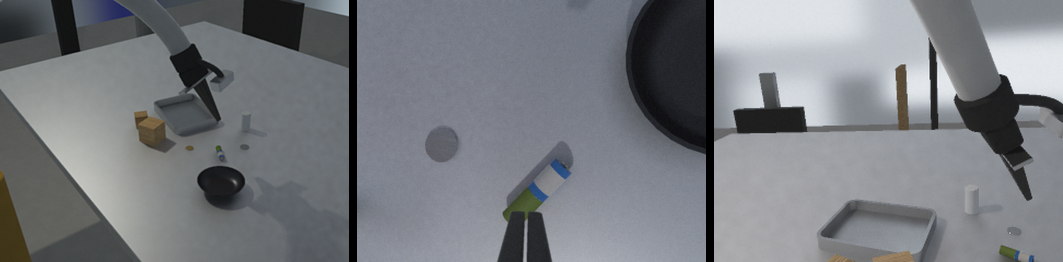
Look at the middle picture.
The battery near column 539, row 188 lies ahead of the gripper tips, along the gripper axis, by 8.6cm.
